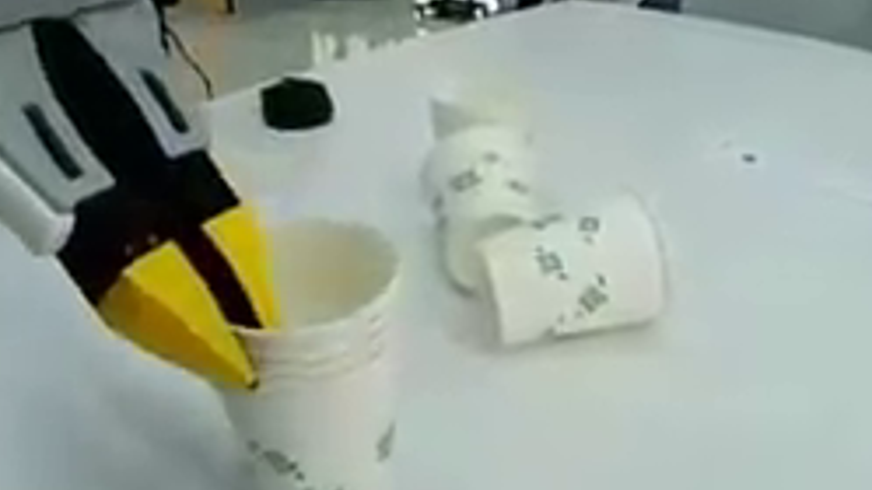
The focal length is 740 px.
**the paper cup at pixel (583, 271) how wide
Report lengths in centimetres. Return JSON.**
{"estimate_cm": 5.7}

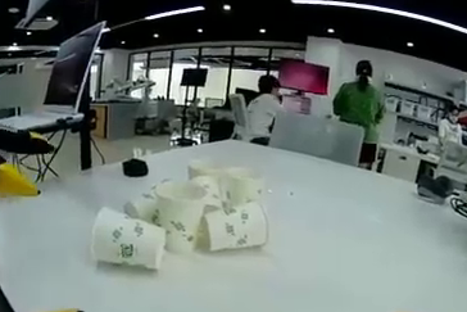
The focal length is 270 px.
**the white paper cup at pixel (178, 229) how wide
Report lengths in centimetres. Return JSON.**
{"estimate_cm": 6.5}

